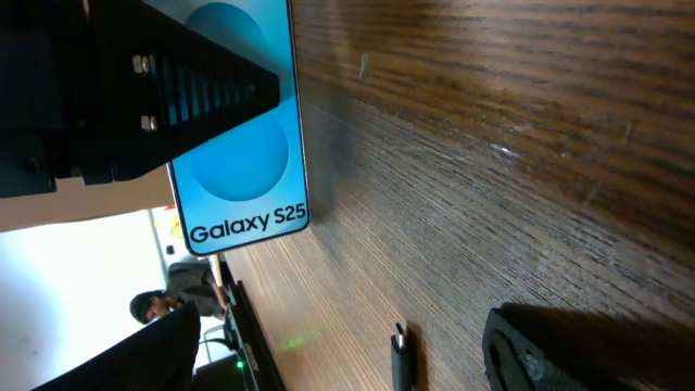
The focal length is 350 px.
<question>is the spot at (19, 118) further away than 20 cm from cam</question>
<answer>no</answer>
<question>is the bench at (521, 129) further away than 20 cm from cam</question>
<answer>no</answer>
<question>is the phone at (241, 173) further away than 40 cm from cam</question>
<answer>no</answer>
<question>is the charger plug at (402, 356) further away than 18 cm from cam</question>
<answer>no</answer>
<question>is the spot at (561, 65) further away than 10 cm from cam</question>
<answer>no</answer>
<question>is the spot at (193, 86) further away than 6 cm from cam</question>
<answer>yes</answer>
